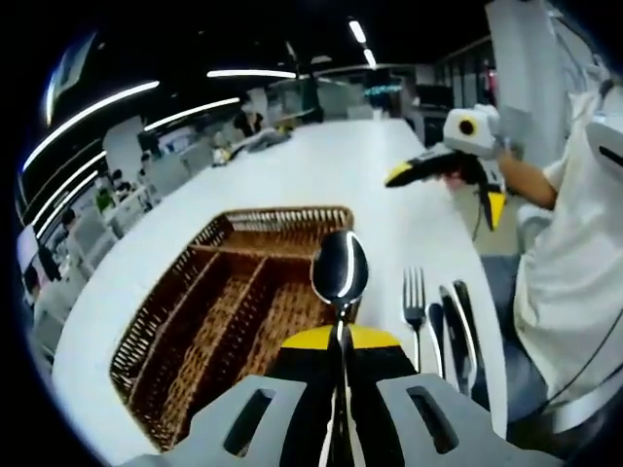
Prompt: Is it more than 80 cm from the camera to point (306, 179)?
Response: no

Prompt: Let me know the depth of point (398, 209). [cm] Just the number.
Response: 35.1

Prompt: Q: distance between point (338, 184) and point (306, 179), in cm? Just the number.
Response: 10.8

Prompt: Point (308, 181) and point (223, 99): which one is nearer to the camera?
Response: point (308, 181)

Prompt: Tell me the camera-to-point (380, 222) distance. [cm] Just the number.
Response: 33.0

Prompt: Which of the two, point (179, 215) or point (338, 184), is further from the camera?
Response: point (179, 215)

